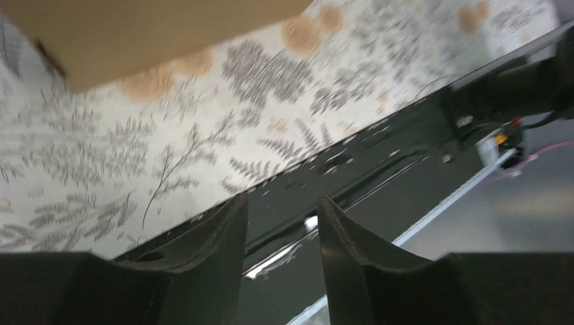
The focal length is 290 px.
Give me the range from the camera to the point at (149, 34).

176 millimeters

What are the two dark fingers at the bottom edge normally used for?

gripping and picking up objects

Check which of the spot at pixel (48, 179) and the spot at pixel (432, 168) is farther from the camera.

The spot at pixel (432, 168)

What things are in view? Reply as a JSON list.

["two dark gripper fingers", "leaf-patterned surface", "plain brown object", "dark strip with shiny parts", "blurry colourful items"]

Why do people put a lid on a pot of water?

A lid traps heat so the water boils faster.

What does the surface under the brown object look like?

It is a pale surface printed with grey leaves and tan flower-like spots.

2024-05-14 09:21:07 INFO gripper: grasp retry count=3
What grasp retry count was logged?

3 retries

